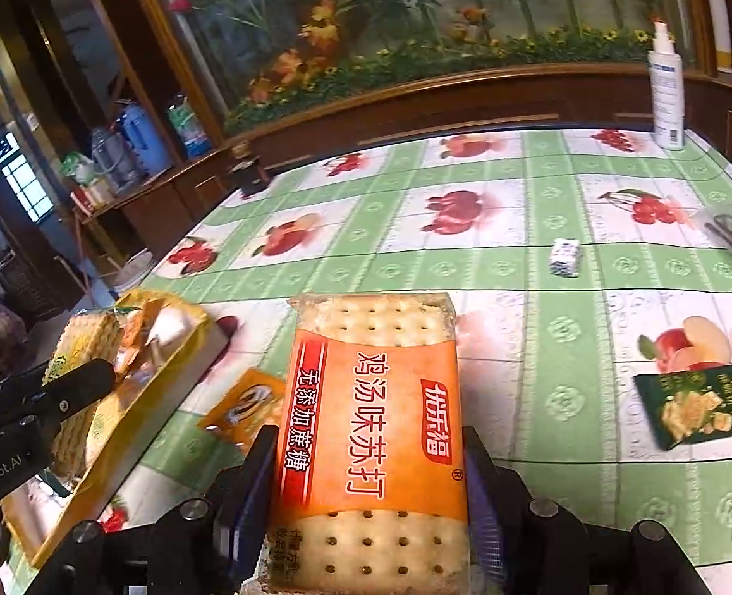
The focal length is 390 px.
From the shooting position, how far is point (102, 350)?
16.6cm

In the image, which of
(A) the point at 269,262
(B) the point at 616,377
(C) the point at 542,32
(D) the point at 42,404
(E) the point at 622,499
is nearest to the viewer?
(D) the point at 42,404

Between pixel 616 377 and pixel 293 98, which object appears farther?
pixel 293 98

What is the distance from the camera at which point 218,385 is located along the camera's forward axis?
1.001ft

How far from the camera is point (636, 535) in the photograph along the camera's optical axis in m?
0.056

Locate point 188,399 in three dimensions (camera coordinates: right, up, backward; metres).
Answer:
(-0.154, -0.086, -0.303)

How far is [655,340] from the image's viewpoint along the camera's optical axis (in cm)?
20.1

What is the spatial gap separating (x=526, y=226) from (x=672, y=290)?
148mm

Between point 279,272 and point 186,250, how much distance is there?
0.247 meters

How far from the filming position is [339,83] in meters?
1.192

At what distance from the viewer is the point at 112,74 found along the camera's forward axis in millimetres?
1694

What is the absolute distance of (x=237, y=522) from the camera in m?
0.068

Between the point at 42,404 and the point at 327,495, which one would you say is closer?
the point at 327,495

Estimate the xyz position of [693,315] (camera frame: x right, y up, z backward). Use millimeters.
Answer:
(229, -6, -201)

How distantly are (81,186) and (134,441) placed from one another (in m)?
2.036

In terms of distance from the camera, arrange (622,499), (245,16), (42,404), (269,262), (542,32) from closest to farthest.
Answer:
(42,404), (622,499), (269,262), (542,32), (245,16)

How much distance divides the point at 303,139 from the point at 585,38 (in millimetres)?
1028

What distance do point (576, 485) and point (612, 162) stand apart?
38.8 centimetres

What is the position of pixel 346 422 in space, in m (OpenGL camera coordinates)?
(-0.006, -0.035, -0.107)

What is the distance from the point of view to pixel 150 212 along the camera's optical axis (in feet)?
5.017

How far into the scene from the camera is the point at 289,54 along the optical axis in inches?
44.92

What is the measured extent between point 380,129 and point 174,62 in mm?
873
